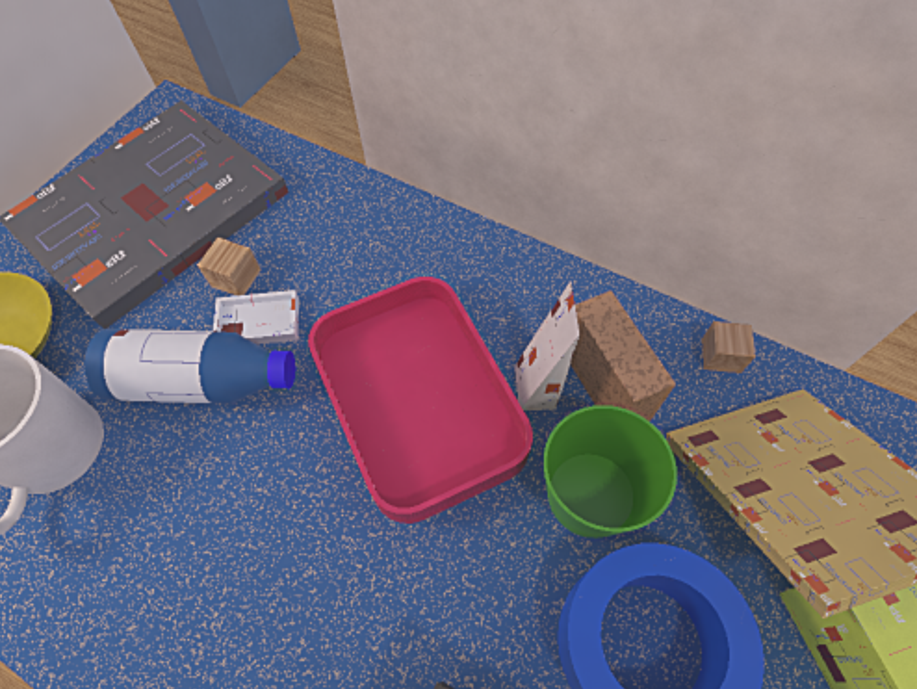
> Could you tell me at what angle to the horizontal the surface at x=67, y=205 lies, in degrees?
~0 deg.
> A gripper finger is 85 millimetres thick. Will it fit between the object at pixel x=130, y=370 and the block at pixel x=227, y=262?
No.
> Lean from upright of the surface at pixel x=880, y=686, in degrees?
~0 deg.
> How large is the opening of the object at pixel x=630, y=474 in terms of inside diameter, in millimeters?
~81 millimetres.
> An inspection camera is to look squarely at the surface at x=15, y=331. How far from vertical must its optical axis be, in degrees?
~0 deg.
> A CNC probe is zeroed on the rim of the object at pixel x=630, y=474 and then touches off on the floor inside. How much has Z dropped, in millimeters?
~65 millimetres.
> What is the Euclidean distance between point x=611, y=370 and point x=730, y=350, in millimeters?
~113 millimetres.
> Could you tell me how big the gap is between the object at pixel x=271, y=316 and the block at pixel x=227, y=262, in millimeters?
~5 millimetres.
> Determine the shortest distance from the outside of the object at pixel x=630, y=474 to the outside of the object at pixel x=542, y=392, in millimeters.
~31 millimetres.
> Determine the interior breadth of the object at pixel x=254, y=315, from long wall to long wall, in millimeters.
~38 millimetres.
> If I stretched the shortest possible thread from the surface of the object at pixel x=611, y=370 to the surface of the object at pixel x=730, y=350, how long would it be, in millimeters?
~63 millimetres.
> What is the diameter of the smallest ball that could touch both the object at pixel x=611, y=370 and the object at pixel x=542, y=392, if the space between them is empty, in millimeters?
~15 millimetres.
